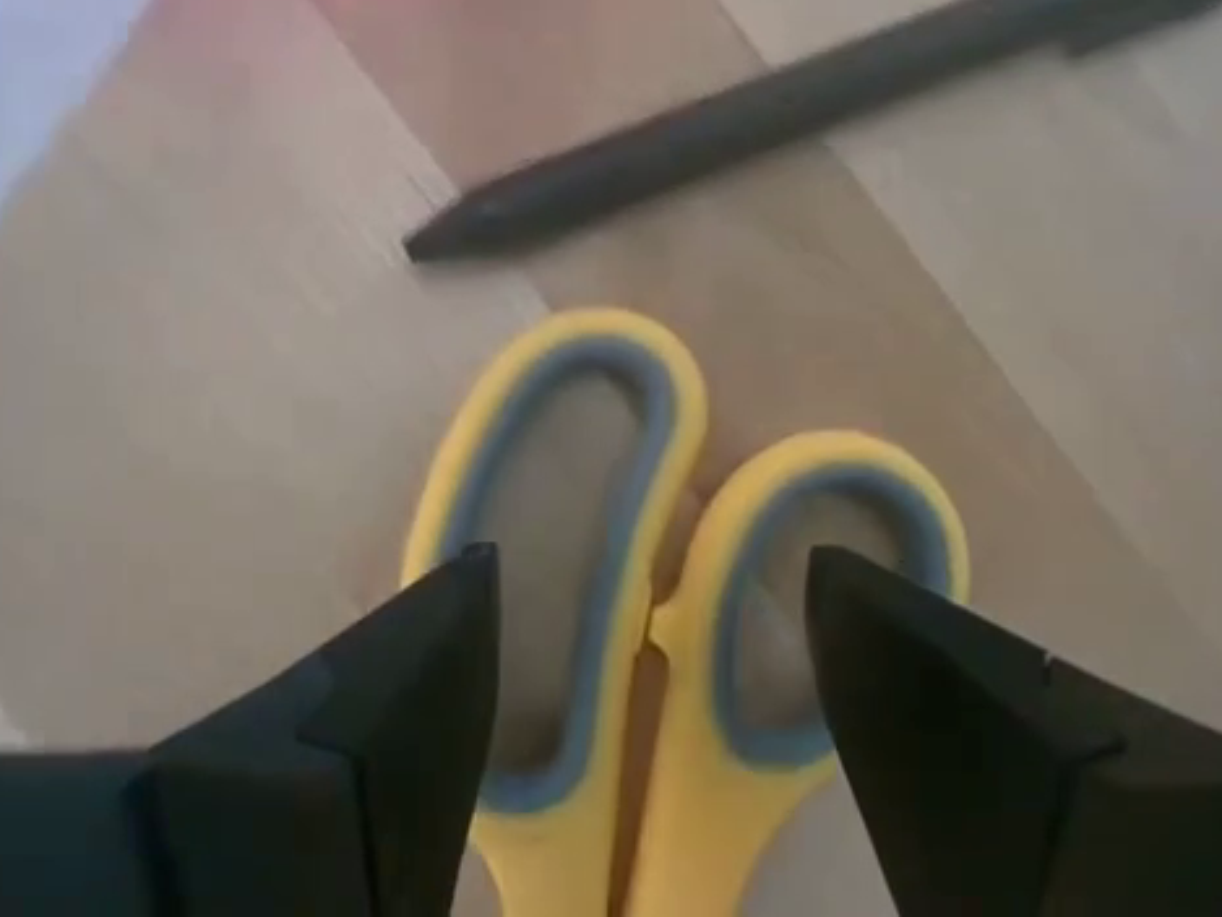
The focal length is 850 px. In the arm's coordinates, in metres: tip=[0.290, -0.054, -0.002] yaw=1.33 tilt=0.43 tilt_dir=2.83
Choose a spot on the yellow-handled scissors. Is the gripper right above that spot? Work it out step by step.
Yellow-handled scissors: at (733, 769)
Spot straight below the gripper: (660, 586)
Gap right in the picture ≈ 0.009 m
Gap up in the picture ≈ -0.025 m
Picture right, in the arm's axes = (cos(yaw), sin(yaw)) = (cos(1.33), sin(1.33)) = (0.238, 0.971)
Picture up, in the arm's axes = (-sin(yaw), cos(yaw)) = (-0.971, 0.238)
Move = gap right × picture right + gap up × picture up = 0.009 × (0.238, 0.971) + (-0.025) × (-0.971, 0.238) = (0.026, 0.003) m
Goal = tip + move = (0.290, -0.054) + (0.026, 0.003) = (0.316, -0.051) m
Length of the move = √(0.026² + 0.003²) = 0.026 m
Lined up (within 0.02 m)? 0.026 ≥ 0.02, so no
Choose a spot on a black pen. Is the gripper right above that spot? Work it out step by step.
Black pen: at (670, 149)
Spot straight below the gripper: (660, 586)
Gap right in the picture ≈ 0.002 m
Gap up in the picture ≈ 0.061 m
Picture right, in the arm's axes = (cos(yaw), sin(yaw)) = (cos(1.33), sin(1.33)) = (0.238, 0.971)
Picture up, in the arm's axes = (-sin(yaw), cos(yaw)) = (-0.971, 0.238)
Move = gap right × picture right + gap up × picture up = 0.002 × (0.238, 0.971) + 0.061 × (-0.971, 0.238) = (-0.059, 0.016) m
Goal = tip + move = (0.290, -0.054) + (-0.059, 0.016) = (0.231, -0.038) m
Length of the move = √((-0.059)² + 0.016²) = 0.061 m
Lined up (within 0.02 m)? 0.061 ≥ 0.02, so no
